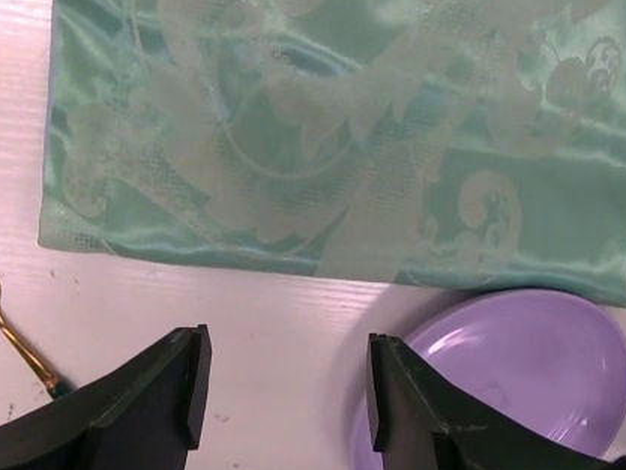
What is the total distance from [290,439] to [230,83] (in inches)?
8.74

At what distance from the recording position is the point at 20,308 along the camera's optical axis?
29.7cm

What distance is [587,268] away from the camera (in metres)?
0.352

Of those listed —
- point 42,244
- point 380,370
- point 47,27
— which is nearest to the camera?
point 380,370

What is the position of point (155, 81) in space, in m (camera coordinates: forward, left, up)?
(0.270, 0.071, 0.069)

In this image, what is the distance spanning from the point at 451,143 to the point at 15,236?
0.223 meters

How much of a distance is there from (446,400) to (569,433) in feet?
1.240

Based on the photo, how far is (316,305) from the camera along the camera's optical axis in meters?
0.337

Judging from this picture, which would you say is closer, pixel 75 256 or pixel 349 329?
pixel 75 256

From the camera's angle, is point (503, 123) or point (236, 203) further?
point (503, 123)

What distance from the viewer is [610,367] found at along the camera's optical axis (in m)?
0.392

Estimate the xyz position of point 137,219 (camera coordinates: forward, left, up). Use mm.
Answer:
(284, 84, 7)

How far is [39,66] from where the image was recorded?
25.9 centimetres

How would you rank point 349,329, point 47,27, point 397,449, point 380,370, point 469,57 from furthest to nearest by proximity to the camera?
point 349,329, point 469,57, point 47,27, point 380,370, point 397,449

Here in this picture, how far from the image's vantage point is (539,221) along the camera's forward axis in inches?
13.27

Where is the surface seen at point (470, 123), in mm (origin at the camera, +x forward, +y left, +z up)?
(312, -82, 57)

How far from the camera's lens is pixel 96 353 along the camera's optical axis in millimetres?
316

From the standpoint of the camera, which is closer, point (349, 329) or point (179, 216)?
point (179, 216)

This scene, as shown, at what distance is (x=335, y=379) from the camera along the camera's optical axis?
35.9 centimetres

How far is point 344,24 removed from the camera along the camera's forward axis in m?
0.281

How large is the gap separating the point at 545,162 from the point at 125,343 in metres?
0.251

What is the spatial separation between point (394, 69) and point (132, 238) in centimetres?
15.1

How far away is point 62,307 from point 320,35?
7.37 inches
